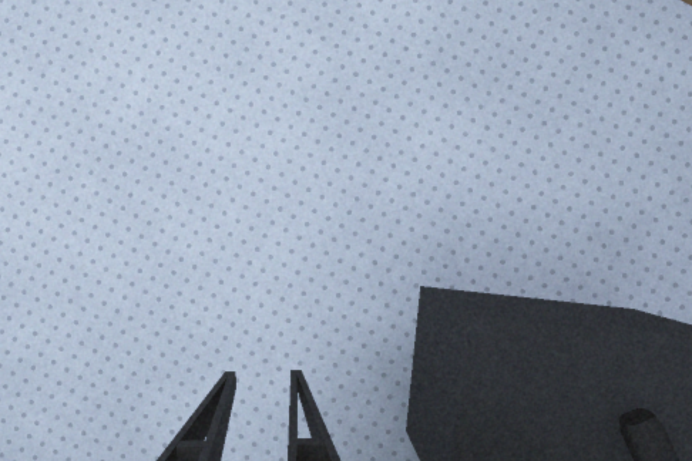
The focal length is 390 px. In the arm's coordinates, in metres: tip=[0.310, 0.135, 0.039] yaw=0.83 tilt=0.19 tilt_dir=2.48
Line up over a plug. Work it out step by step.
Plug: pixel (652, 451)
Going straight down, the gripper lands at: (287, 286)
Gap right in the picture ≈ 0.145 m
Gap up in the picture ≈ -0.053 m
Picture right, in the arm's axes = (cos(yaw), sin(yaw)) = (cos(0.83), sin(0.83)) = (0.675, 0.738)
Picture up, in the arm's axes = (-sin(yaw), cos(yaw)) = (-0.738, 0.675)
Move = gap right * picture right + gap up * picture up = 0.145 * (0.675, 0.738) + (-0.053) * (-0.738, 0.675) = (0.137, 0.071) m
Target = tip + move = (0.310, 0.135) + (0.137, 0.071) = (0.447, 0.206) m
Length of the move = sqrt(0.137^2 + 0.071^2) = 0.154 m
Lined up already (within 0.02 m)? 0.154 >= 0.02, so no
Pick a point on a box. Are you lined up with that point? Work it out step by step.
Box: pixel (558, 407)
Going straight down, the gripper lands at: (287, 286)
Gap right in the picture ≈ 0.115 m
Gap up in the picture ≈ -0.041 m
Picture right, in the arm's axes = (cos(yaw), sin(yaw)) = (cos(0.83), sin(0.83)) = (0.675, 0.738)
Picture up, in the arm's axes = (-sin(yaw), cos(yaw)) = (-0.738, 0.675)
Move = gap right * picture right + gap up * picture up = 0.115 * (0.675, 0.738) + (-0.041) * (-0.738, 0.675) = (0.108, 0.057) m
Target = tip + move = (0.310, 0.135) + (0.108, 0.057) = (0.418, 0.192) m
Length of the move = sqrt(0.108^2 + 0.057^2) = 0.122 m
Lined up (within 0.02 m)? 0.122 >= 0.02, so no
